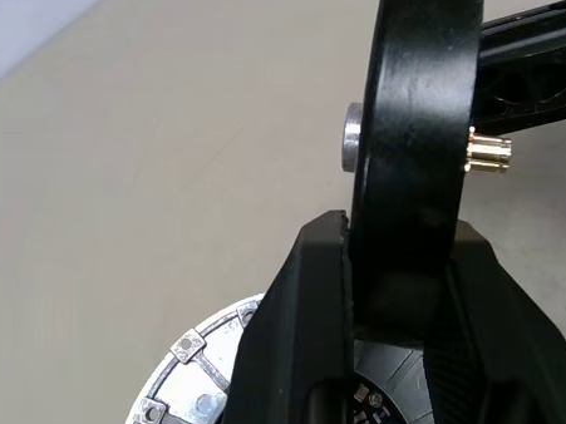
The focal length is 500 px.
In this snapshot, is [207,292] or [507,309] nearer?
[507,309]

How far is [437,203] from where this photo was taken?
6.6 centimetres

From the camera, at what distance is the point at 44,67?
0.494 meters

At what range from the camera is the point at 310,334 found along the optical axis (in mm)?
62

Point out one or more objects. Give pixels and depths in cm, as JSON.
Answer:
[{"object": "lid", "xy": [178, 379], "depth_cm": 11.8}]

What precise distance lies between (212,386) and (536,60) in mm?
107

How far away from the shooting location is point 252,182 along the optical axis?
0.924 feet

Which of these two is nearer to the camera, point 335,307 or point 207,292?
point 335,307

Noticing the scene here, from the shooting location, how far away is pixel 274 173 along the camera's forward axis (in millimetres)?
279

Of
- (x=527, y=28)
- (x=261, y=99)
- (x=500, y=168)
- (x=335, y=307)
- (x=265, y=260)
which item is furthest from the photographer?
(x=261, y=99)

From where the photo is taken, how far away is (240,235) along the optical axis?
10.36 inches

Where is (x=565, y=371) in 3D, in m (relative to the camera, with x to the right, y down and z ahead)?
(0.036, 0.020, 0.061)

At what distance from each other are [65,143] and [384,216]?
0.368m

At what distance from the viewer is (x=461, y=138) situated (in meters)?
0.064

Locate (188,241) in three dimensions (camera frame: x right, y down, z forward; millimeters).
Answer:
(-51, 16, 276)

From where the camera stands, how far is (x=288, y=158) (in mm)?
282

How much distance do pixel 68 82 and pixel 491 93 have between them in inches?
16.54
